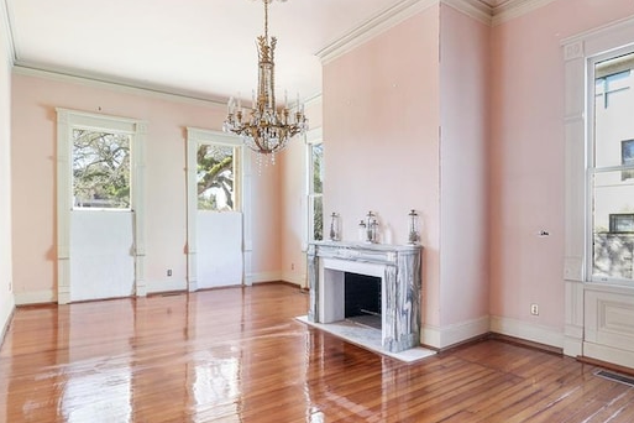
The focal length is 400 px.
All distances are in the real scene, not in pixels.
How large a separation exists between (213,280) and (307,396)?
180 inches

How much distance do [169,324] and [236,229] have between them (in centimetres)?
285

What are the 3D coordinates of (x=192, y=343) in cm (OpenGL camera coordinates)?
(-124, -131, -392)

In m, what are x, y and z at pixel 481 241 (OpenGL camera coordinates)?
(1.65, -0.31, -4.07)

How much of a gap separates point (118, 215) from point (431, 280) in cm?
479

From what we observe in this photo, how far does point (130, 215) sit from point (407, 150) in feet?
14.6

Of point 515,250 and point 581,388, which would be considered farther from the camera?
point 515,250

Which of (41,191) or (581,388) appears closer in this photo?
(581,388)

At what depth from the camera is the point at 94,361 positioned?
3391 mm

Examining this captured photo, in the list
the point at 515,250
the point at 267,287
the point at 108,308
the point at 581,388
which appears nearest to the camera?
the point at 581,388

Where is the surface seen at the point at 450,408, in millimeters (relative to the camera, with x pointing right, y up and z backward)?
(857, -1270, -2546)

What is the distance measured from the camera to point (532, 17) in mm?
3922

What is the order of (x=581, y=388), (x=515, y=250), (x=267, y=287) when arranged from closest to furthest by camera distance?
(x=581, y=388) → (x=515, y=250) → (x=267, y=287)

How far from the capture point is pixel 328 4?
159 inches

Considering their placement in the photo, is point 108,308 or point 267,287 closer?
point 108,308

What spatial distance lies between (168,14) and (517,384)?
4597mm

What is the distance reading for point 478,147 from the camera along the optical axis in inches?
160

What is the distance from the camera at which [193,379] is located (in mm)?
3033

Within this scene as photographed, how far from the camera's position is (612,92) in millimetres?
3501

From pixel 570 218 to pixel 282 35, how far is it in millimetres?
3492

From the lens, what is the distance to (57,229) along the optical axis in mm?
5649

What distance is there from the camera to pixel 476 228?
402 cm

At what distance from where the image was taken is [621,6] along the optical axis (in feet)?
11.0
